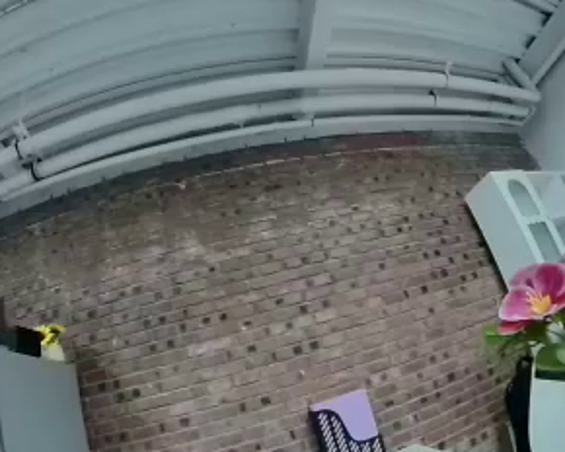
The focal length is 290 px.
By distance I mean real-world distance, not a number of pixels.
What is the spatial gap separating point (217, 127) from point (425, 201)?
1.307m

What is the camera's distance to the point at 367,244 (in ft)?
5.107

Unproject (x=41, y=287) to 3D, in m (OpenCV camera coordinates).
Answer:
(-1.273, 0.248, 1.300)

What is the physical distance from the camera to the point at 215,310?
1302 millimetres

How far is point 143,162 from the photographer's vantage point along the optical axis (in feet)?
5.643

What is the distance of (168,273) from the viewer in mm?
1383

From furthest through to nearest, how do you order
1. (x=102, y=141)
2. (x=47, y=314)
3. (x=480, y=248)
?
(x=480, y=248), (x=102, y=141), (x=47, y=314)

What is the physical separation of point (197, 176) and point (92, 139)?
2.007 feet

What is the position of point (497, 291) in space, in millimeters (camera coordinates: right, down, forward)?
(1292, 326, 1486)

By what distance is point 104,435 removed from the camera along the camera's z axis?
3.141 ft

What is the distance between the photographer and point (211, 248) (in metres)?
1.471

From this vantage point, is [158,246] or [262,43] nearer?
[158,246]

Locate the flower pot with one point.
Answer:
[548, 396]

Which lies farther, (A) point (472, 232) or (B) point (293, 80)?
(A) point (472, 232)

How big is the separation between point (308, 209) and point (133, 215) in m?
0.954

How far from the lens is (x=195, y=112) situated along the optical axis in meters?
1.578

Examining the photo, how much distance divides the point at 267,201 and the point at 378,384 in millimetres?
1109

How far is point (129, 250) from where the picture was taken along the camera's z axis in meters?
1.438
